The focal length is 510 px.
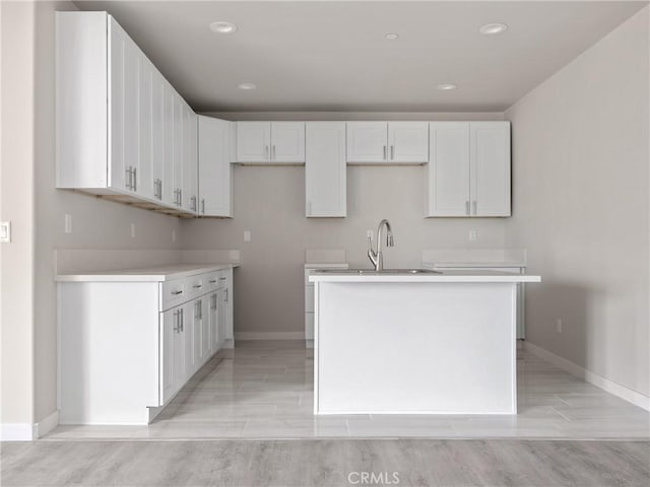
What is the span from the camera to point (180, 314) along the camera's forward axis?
3.47 m

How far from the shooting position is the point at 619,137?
3.59 meters

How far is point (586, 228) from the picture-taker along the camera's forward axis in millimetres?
4004

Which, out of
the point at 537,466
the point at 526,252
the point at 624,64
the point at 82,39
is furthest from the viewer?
the point at 526,252

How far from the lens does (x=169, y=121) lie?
4.23m

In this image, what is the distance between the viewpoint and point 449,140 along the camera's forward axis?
220 inches

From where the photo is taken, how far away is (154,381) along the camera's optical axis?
3.01 metres

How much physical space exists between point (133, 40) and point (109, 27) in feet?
2.80

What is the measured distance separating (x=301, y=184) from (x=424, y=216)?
1.45 m

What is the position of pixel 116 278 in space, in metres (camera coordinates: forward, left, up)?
(2.97, 1.21, -0.20)

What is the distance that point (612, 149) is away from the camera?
365cm

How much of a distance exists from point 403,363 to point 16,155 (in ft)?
8.16

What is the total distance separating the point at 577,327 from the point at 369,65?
109 inches

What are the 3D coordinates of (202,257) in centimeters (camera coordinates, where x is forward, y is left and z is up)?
(584, 139, -16)

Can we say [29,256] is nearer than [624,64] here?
Yes

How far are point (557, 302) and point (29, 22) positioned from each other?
4.37 metres

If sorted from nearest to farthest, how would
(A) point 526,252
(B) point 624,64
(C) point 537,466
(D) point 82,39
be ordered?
(C) point 537,466 → (D) point 82,39 → (B) point 624,64 → (A) point 526,252

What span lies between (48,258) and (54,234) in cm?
16

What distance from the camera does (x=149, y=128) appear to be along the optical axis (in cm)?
370

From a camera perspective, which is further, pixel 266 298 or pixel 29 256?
pixel 266 298

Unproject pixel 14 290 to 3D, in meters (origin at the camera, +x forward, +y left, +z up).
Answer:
(2.71, 1.64, -0.25)

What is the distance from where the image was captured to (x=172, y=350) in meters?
3.26
